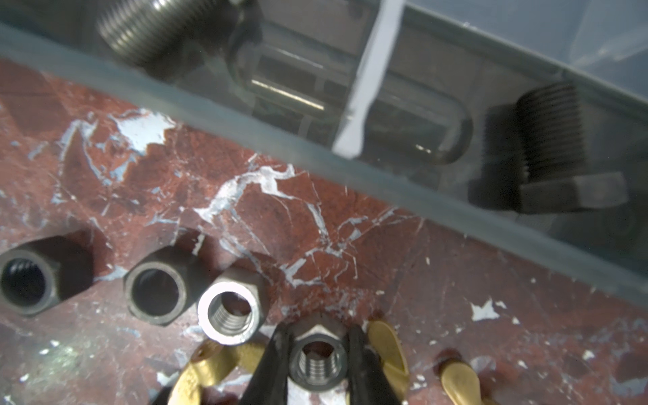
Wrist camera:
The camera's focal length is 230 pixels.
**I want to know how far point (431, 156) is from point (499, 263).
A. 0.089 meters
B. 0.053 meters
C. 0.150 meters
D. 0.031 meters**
B

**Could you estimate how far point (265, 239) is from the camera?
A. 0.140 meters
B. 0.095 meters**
B

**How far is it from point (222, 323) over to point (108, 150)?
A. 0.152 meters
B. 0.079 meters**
B

